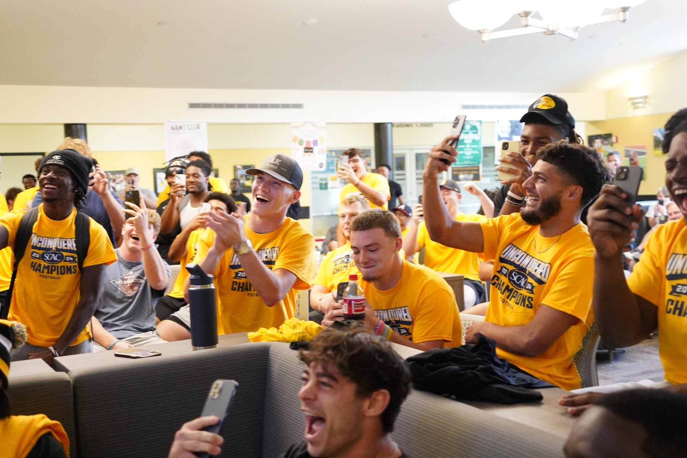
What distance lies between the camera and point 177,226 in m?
4.99

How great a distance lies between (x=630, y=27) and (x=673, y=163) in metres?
9.24

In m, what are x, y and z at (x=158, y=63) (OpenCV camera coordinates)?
(-2.31, -2.06, 8.18)

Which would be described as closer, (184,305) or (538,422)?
(538,422)

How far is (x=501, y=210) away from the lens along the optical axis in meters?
3.05

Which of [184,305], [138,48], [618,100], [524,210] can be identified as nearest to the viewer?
[524,210]

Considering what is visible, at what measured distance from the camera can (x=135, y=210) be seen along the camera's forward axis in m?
3.76

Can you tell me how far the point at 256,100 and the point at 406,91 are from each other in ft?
8.42

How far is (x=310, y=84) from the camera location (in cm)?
965

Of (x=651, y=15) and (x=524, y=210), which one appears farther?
(x=651, y=15)

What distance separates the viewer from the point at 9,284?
3707 millimetres

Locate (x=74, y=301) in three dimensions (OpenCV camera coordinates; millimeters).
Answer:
(-1224, 332, 2975)

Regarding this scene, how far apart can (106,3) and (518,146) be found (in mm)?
5290

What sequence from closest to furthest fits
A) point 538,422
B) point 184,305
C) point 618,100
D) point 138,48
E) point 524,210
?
point 538,422
point 524,210
point 184,305
point 138,48
point 618,100

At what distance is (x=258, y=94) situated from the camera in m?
9.47

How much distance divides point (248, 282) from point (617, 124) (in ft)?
38.2

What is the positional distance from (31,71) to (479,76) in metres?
6.58

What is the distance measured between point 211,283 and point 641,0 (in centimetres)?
442

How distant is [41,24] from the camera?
6.81 m

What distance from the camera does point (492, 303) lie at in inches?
96.5

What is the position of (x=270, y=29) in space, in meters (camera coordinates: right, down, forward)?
(-0.87, -2.37, 7.83)

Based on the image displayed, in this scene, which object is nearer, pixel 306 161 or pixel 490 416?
pixel 490 416

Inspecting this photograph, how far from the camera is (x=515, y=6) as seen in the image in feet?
17.0
